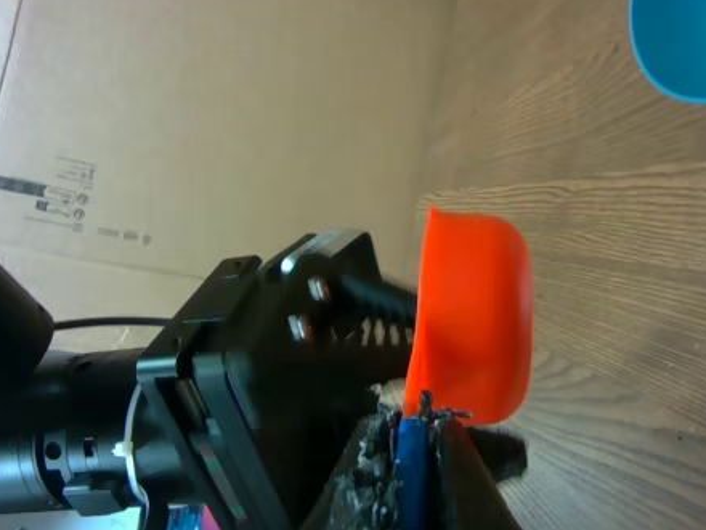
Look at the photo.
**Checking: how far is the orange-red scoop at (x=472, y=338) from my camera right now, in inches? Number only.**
5.0

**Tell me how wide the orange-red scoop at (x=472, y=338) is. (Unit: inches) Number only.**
1.2

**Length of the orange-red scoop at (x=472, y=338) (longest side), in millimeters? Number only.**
50

